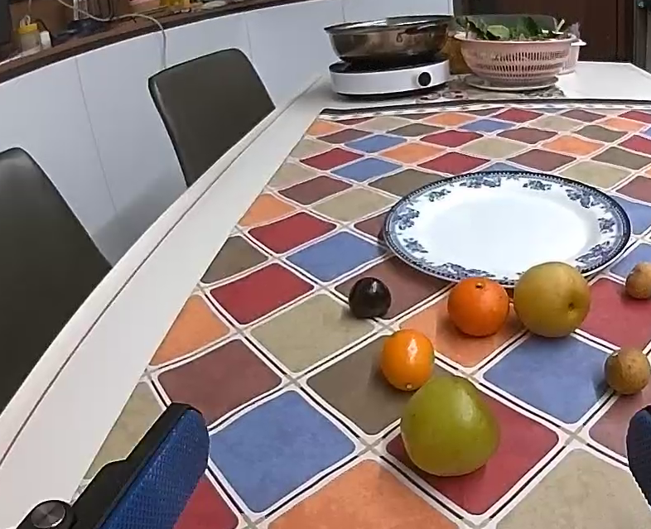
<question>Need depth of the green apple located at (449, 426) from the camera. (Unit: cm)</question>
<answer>Approximately 21.3 centimetres</answer>
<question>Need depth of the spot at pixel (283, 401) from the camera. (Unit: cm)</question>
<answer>Approximately 30.0 centimetres</answer>
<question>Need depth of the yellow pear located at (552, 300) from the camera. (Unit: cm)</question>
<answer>Approximately 28.2 centimetres</answer>
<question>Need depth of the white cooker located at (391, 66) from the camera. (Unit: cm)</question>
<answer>Approximately 92.9 centimetres</answer>
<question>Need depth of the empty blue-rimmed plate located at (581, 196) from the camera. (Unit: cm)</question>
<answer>Approximately 44.4 centimetres</answer>
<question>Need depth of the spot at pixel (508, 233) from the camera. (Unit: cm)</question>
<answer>Approximately 42.2 centimetres</answer>
